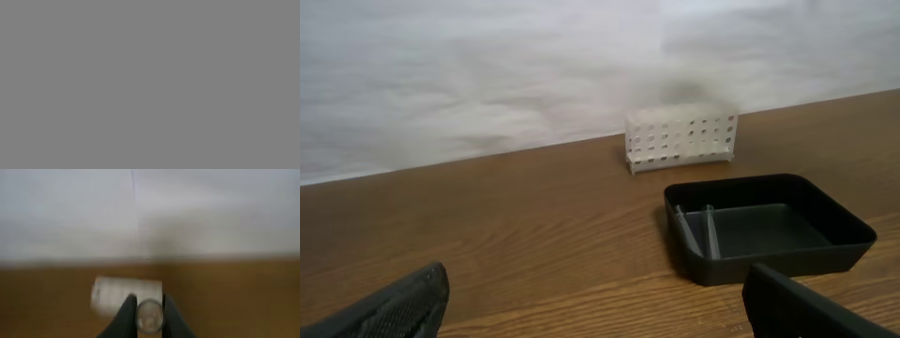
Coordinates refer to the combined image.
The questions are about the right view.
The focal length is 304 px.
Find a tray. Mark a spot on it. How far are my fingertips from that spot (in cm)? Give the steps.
Where the fingertips would meet: at (594, 282), depth: about 9.7 cm
Tray: at (825, 258), depth: about 29.3 cm
Forward = object depth - fingertip depth = 29.3 - 9.7 = 19.6 cm
Right of the fingertips: about 22.5 cm
Down from the fingertips: about 5.0 cm
Distance = sqrt(forward^2 + right^2 + down^2) = sqrt(19.6^2 + 22.5^2 + 5.0^2) = 30.3 cm
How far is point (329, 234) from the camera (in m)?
0.426
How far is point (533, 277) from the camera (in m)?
0.331
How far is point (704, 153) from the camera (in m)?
0.514
